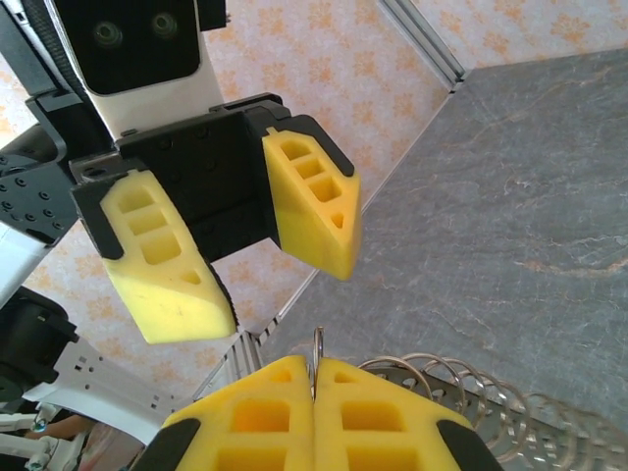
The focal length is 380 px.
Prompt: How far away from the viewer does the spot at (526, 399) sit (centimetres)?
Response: 33.4 cm.

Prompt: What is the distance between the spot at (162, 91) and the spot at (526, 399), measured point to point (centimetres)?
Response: 36.6 cm.

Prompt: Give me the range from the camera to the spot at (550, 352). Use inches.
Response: 13.9 in.

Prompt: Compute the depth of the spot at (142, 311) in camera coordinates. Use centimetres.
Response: 11.3 cm.

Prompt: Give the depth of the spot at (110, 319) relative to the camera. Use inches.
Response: 30.1 in.

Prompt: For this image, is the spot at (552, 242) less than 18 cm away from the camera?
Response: No.

